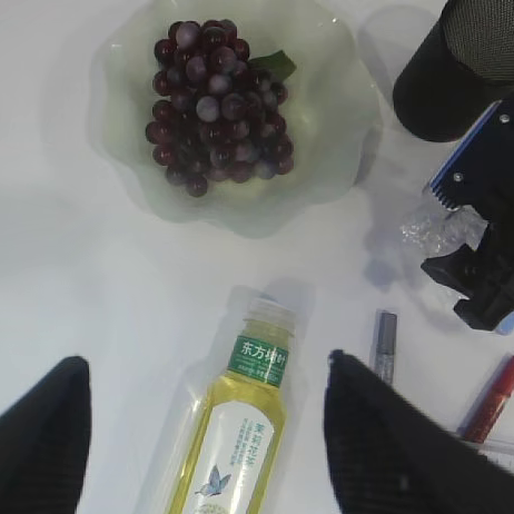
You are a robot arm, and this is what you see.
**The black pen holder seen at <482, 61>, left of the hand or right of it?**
Right, judging by the image.

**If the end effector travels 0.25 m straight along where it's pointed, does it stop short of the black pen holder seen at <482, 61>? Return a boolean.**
True

